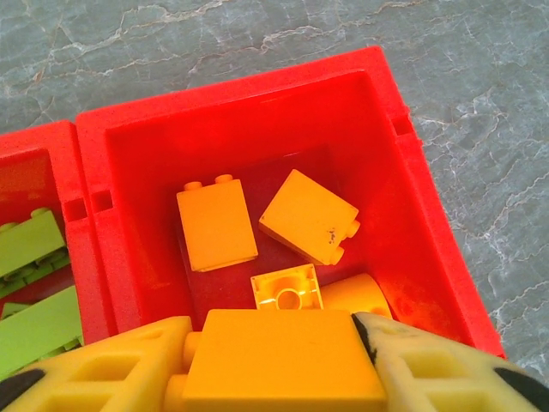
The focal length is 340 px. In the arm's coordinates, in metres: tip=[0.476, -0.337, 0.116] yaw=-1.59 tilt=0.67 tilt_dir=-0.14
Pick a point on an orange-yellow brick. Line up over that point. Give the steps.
Orange-yellow brick: at (282, 365)
Spot straight below the gripper: (274, 331)
Offset right in the image ≈ -0.001 m
Offset up in the image ≈ -0.002 m
Image right, in the arm's axes = (cos(yaw), sin(yaw)) = (cos(-1.59), sin(-1.59)) = (-0.019, -1.000)
Image up, in the arm's axes = (-sin(yaw), cos(yaw)) = (1.000, -0.019)
Move = offset right * image right + offset up * image up = -0.001 * (-0.019, -1.000) + (-0.002) * (1.000, -0.019) = (-0.002, 0.001) m
New position = tip + move = (0.476, -0.337) + (-0.002, 0.001) = (0.474, -0.336) m
Length of the move = sqrt((-0.002)^2 + 0.001^2) = 0.002 m
Lined up to begin with (within 0.02 m)? 0.002 < 0.02, so yes
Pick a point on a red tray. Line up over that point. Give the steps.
Red tray: at (231, 93)
Spot straight below the gripper: (274, 331)
Offset right in the image ≈ -0.014 m
Offset up in the image ≈ 0.082 m
Image right, in the arm's axes = (cos(yaw), sin(yaw)) = (cos(-1.59), sin(-1.59)) = (-0.019, -1.000)
Image up, in the arm's axes = (-sin(yaw), cos(yaw)) = (1.000, -0.019)
Move = offset right * image right + offset up * image up = -0.014 * (-0.019, -1.000) + 0.082 * (1.000, -0.019) = (0.082, 0.012) m
New position = tip + move = (0.476, -0.337) + (0.082, 0.012) = (0.558, -0.325) m
Length of the move = sqrt(0.082^2 + 0.012^2) = 0.083 m
Lined up to begin with (within 0.02 m)? 0.083 >= 0.02, so no
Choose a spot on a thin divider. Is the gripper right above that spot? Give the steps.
Thin divider: at (81, 224)
Spot straight below the gripper: (274, 331)
Offset right in the image ≈ -0.064 m
Offset up in the image ≈ 0.034 m
Image right, in the arm's axes = (cos(yaw), sin(yaw)) = (cos(-1.59), sin(-1.59)) = (-0.019, -1.000)
Image up, in the arm's axes = (-sin(yaw), cos(yaw)) = (1.000, -0.019)
Move = offset right * image right + offset up * image up = -0.064 * (-0.019, -1.000) + 0.034 * (1.000, -0.019) = (0.035, 0.063) m
New position = tip + move = (0.476, -0.337) + (0.035, 0.063) = (0.511, -0.274) m
Length of the move = sqrt(0.035^2 + 0.063^2) = 0.072 m
Lined up (within 0.02 m)? 0.072 >= 0.02, so no
